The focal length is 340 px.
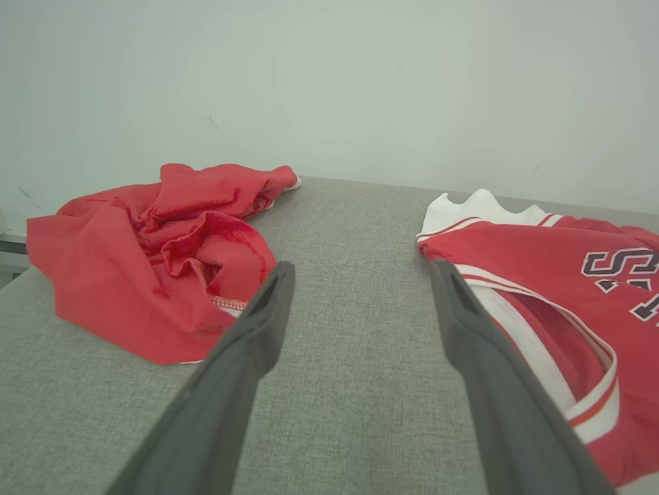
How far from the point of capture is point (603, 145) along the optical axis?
1.735 ft

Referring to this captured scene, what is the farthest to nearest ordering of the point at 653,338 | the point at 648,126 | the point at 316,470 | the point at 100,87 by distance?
the point at 100,87, the point at 648,126, the point at 653,338, the point at 316,470

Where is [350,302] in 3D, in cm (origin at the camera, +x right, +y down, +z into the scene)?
(1.6, 4.0, 24.4)

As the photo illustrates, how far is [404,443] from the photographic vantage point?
16.7 centimetres

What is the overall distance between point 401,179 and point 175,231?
437 mm

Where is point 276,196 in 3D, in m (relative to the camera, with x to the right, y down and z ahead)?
(-0.054, -0.053, 0.358)

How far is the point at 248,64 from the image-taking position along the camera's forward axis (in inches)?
22.15

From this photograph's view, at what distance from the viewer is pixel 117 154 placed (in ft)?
2.228

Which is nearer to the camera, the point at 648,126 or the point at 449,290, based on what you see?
the point at 449,290

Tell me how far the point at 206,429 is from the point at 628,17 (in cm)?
70.6

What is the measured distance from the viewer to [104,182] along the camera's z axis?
71.6cm

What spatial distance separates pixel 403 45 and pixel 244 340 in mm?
564

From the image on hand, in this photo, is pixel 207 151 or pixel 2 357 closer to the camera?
pixel 2 357

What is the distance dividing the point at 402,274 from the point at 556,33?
487 mm

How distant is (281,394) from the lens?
0.622ft

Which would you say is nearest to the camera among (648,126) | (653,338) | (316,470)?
(316,470)

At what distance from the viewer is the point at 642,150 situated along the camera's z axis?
0.521m

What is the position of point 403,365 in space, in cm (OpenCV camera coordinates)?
(4.6, 7.4, 20.2)

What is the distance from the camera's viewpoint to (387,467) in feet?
0.521

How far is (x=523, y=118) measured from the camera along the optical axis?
1.747ft

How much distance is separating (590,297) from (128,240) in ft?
1.123

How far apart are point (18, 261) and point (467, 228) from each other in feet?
3.030

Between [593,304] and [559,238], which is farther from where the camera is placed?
[559,238]
